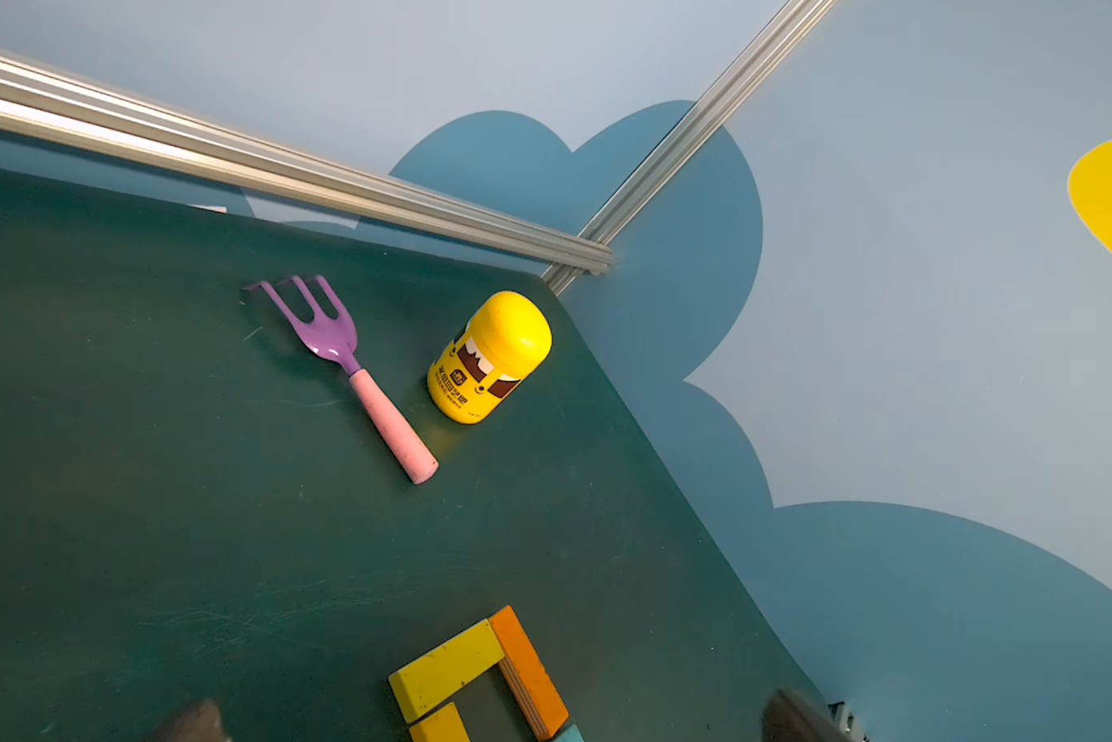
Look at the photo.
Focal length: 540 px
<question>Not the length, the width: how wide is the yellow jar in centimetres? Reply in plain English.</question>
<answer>The width across the yellow jar works out to 6.2cm.</answer>
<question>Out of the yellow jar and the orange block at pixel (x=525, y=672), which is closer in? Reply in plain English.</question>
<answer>Of the orange block at pixel (x=525, y=672) and the yellow jar, the one nearer the lens is the orange block.</answer>
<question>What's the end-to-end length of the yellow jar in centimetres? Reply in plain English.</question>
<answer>The physical length of the yellow jar comes to roughly 12.2cm.</answer>
